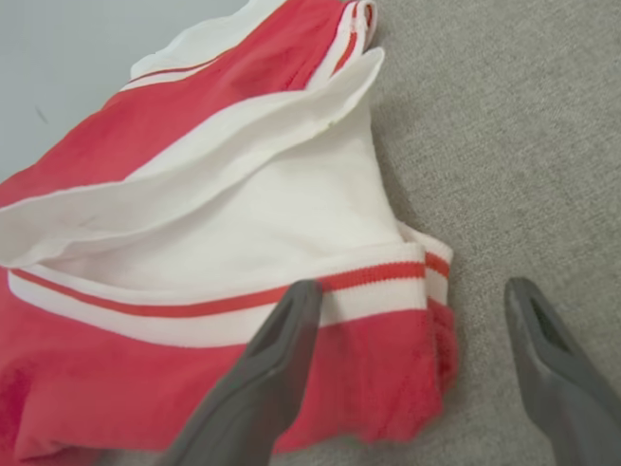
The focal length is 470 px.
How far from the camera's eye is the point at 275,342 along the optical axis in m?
0.09

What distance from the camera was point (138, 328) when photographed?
0.489ft

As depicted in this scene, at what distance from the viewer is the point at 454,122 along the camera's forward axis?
14.0 cm

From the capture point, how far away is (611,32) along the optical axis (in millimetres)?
122

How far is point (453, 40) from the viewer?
16.4 centimetres

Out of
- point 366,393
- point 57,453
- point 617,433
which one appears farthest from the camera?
point 57,453

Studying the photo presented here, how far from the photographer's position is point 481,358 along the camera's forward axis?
96mm

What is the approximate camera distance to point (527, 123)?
0.12m

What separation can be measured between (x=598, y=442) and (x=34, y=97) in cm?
60.9

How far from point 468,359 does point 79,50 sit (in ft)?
1.75

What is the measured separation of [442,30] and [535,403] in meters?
0.14

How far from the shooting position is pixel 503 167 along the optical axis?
0.12 meters

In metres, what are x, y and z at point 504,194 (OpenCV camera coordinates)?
(0.050, -0.011, 0.115)

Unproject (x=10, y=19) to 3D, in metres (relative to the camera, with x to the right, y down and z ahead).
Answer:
(-0.263, -0.190, 0.507)

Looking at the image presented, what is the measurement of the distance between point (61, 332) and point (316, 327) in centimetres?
10.3

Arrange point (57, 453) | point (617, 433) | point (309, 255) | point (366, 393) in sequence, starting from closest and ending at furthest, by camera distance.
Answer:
point (617, 433) < point (366, 393) < point (309, 255) < point (57, 453)

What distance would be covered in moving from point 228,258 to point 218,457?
7.6 cm

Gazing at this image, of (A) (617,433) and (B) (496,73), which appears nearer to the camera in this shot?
(A) (617,433)

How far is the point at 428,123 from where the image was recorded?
0.480 ft

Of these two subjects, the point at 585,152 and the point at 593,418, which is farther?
the point at 585,152

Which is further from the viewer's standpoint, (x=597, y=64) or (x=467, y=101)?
(x=467, y=101)

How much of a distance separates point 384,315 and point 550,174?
0.06m

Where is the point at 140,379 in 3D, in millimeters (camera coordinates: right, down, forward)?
(-46, 41, 142)
